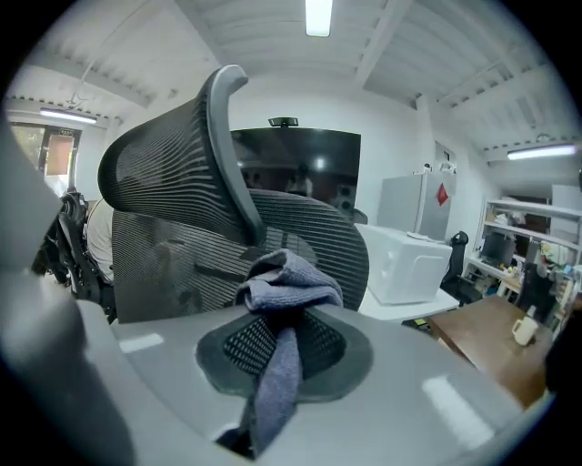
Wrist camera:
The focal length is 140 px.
Q1. Calculate the distance from the grey-blue cloth at x=289, y=278 to the spot at x=377, y=322. Answer in centimeters.
A1. About 5.9 centimetres.

Q2. Calculate the distance from the spot at x=250, y=309 to the spot at x=304, y=284. Answer in centimeters.
A2. About 3.9 centimetres.

Q3. Calculate the distance from the spot at x=347, y=322 to the spot at x=285, y=301. Answer in centimeters.
A3. About 3.9 centimetres.

Q4. Calculate the distance from the spot at x=257, y=320 to the spot at x=329, y=338. Answer in centimeters.
A4. About 4.2 centimetres.

